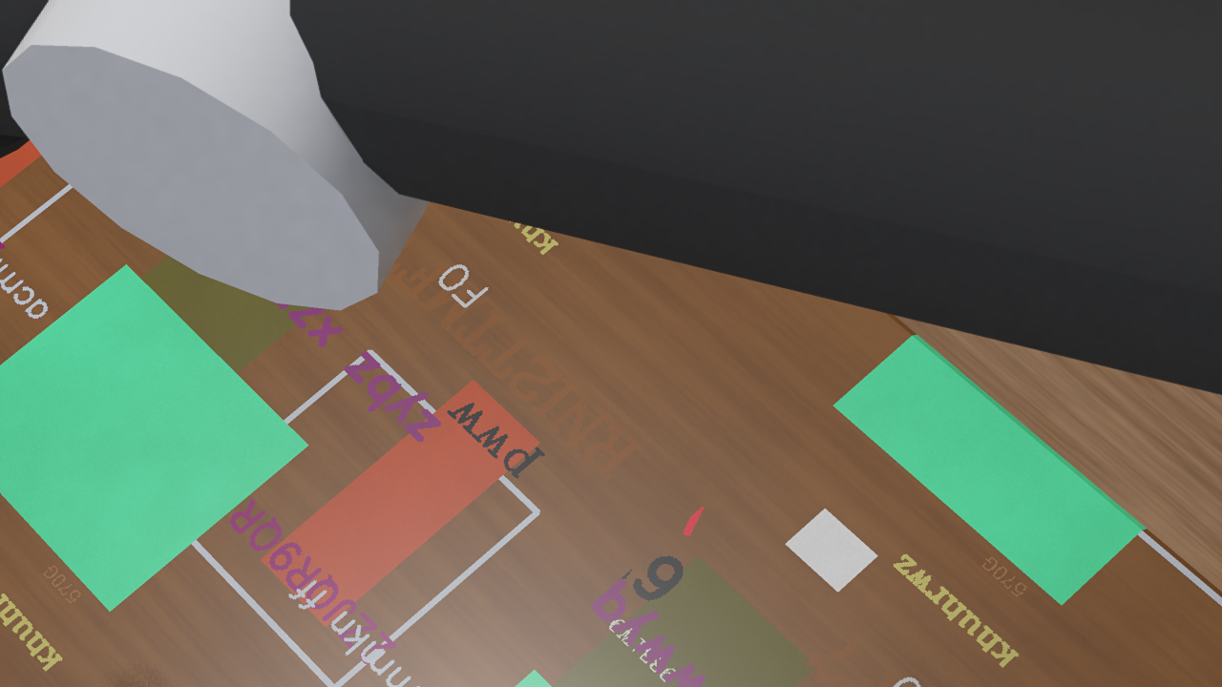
> Estimate the distance from the camera to the spot at x=678, y=186. Reply in plain English.
About 43.8 centimetres.
> Tell me the distance from the viewpoint to the spot at x=749, y=286. Reply in plain English.
That's 88.3 centimetres.
> Need the closer of the spot at x=997, y=101 and the spot at x=1029, y=646 to the camera. Reply in plain English.
Should be the spot at x=997, y=101.
> Q: distance between the spot at x=1029, y=646 and the spot at x=678, y=186? Reply in plain English.
Straight line: 40.6 centimetres.
> Check whether the distance from the camera to the spot at x=623, y=216 exceeds 70 centimetres.
Nope
> Length of the straight line joining the spot at x=749, y=286 and the spot at x=623, y=216? Reply in plain English.
~43.2 centimetres
> the spot at x=795, y=237 further from lens than the spot at x=224, y=166
Nope
